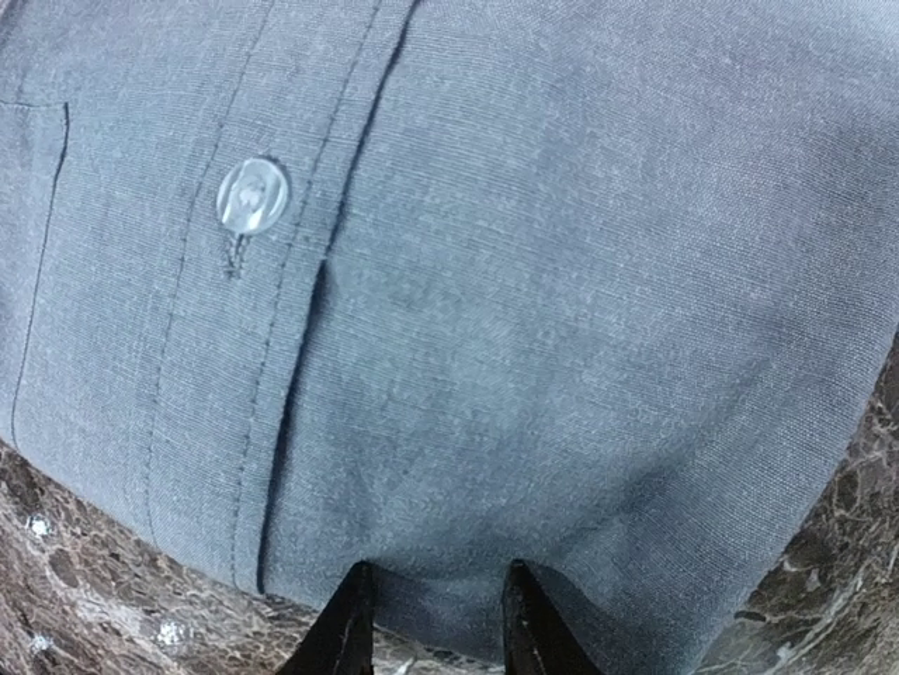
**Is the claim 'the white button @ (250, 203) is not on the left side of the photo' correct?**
No.

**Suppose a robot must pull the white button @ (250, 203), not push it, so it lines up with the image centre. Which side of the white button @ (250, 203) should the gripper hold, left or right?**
Right.

